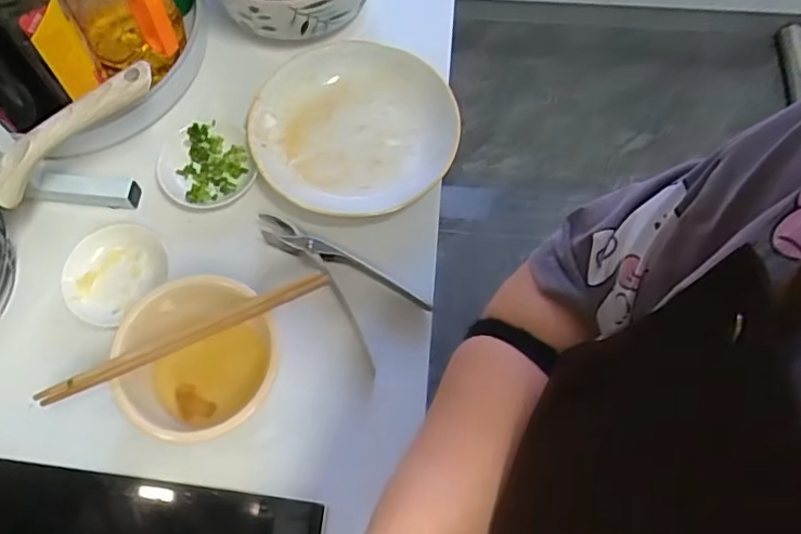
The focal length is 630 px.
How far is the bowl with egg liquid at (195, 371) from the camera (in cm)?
50.6
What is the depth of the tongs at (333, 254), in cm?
55.1
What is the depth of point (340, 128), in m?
0.592
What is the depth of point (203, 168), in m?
0.599
